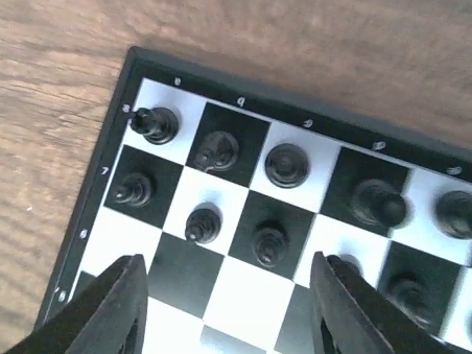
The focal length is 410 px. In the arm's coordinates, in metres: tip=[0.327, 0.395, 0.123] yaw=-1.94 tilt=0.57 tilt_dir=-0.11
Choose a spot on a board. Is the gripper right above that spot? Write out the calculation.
Board: at (229, 315)
Going straight down, the gripper lands at: (260, 232)
Error right in the picture ≈ -0.015 m
Error up in the picture ≈ -0.037 m
Picture right, in the arm's axes = (cos(yaw), sin(yaw)) = (cos(-1.94), sin(-1.94)) = (-0.361, -0.933)
Picture up, in the arm's axes = (-sin(yaw), cos(yaw)) = (0.933, -0.361)
Move = error right × picture right + error up × picture up = -0.015 × (-0.361, -0.933) + (-0.037) × (0.933, -0.361) = (-0.029, 0.027) m
Target = tip + move = (0.327, 0.395) + (-0.029, 0.027) = (0.298, 0.422) m
Length of the move = √((-0.029)² + 0.027²) = 0.040 m
Lined up (within 0.02 m)? 0.040 ≥ 0.02, so no
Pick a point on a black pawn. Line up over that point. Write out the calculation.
Black pawn: at (204, 223)
Going straight down, the gripper lands at: (260, 232)
Error right in the picture ≈ -0.024 m
Error up in the picture ≈ 0.005 m
Picture right, in the arm's axes = (cos(yaw), sin(yaw)) = (cos(-1.94), sin(-1.94)) = (-0.361, -0.933)
Picture up, in the arm's axes = (-sin(yaw), cos(yaw)) = (0.933, -0.361)
Move = error right × picture right + error up × picture up = -0.024 × (-0.361, -0.933) + 0.005 × (0.933, -0.361) = (0.013, 0.021) m
Target = tip + move = (0.327, 0.395) + (0.013, 0.021) = (0.340, 0.416) m
Length of the move = √(0.013² + 0.021²) = 0.025 m
Lined up already (within 0.02 m)? 0.025 ≥ 0.02, so no
